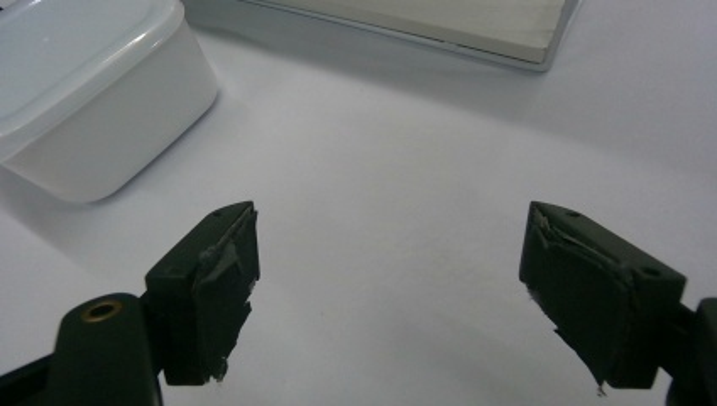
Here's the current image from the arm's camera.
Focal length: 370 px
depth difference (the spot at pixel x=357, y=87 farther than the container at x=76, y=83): 5.7 centimetres
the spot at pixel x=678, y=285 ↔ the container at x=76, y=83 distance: 22.9 centimetres
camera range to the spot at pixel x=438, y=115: 21.0 centimetres
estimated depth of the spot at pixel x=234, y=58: 26.3 centimetres
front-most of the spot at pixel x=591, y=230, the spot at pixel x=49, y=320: the spot at pixel x=591, y=230
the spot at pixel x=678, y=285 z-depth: 6.2 centimetres
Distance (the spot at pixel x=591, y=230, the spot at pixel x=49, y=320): 23.0 centimetres
